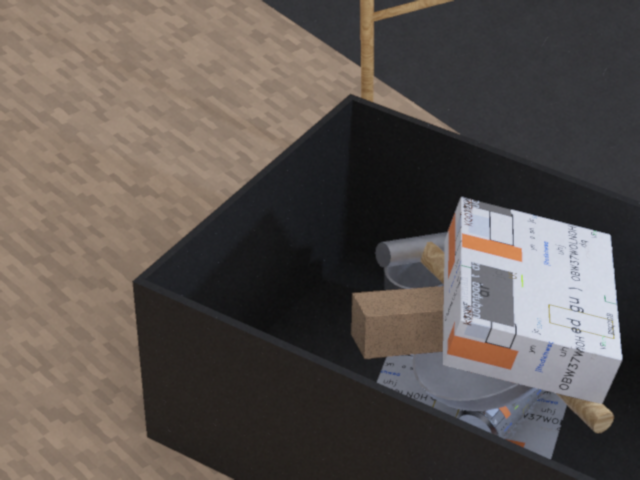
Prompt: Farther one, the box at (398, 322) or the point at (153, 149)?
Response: the point at (153, 149)

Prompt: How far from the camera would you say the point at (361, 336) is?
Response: 223 centimeters

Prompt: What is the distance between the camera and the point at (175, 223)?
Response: 264 centimeters

